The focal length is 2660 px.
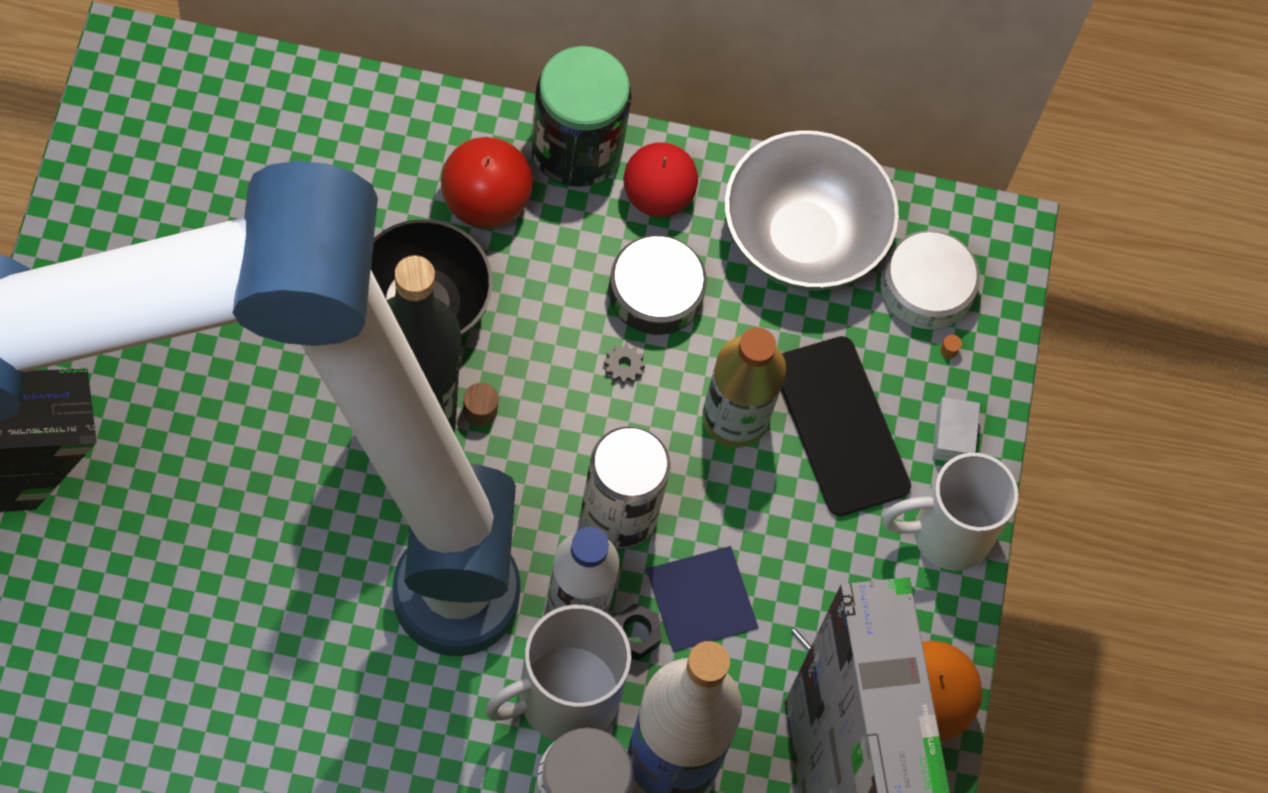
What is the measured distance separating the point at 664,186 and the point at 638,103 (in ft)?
1.875

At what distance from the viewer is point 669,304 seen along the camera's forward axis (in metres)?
2.329

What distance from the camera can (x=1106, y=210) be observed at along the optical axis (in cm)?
322.5

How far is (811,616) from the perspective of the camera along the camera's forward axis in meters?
2.265

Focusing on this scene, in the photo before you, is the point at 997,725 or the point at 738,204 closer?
the point at 738,204

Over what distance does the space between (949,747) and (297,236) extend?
2.847ft

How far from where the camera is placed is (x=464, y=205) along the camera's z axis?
7.642ft

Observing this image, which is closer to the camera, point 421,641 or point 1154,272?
point 421,641

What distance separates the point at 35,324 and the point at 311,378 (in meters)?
0.645

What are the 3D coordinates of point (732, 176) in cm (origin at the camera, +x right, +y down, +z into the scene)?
(8.7, -19.5, 236.4)

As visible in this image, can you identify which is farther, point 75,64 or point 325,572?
point 75,64

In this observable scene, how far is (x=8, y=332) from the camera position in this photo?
5.512ft

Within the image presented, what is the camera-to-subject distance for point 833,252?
94.36 inches

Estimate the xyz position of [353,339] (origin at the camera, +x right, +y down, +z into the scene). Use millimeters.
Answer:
(-180, -36, 1703)

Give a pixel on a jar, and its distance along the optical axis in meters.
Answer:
[581, 116], 2.299 meters

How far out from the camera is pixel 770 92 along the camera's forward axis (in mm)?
2831

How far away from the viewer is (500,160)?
2.327m

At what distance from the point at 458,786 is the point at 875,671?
425mm

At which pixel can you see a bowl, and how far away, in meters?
[810, 210], 2.411 meters
